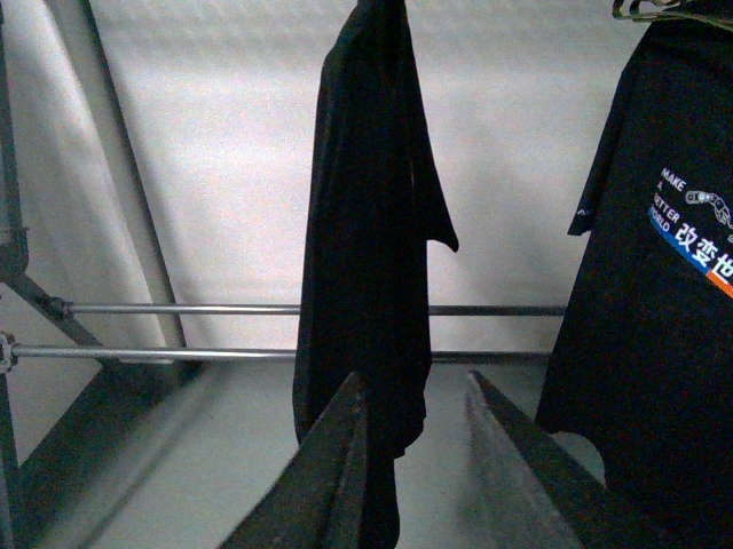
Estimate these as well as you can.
Question: the depth at the spot at pixel (133, 260)?
Answer: 53.1 inches

Question: the depth at the spot at pixel (685, 203)?
Answer: 24.2 inches

Question: the depth at the spot at pixel (664, 56)?
Answer: 23.8 inches

Question: the depth at the spot at pixel (323, 418)?
Answer: 3.2 inches

Question: the depth at the spot at pixel (325, 483)?
Answer: 2.6 inches

Question: the depth at the spot at pixel (324, 519)?
Answer: 2.4 inches

Question: Judging from the image, how far is the spot at pixel (323, 418) from the spot at pixel (325, 483)?
Answer: 0.6 inches

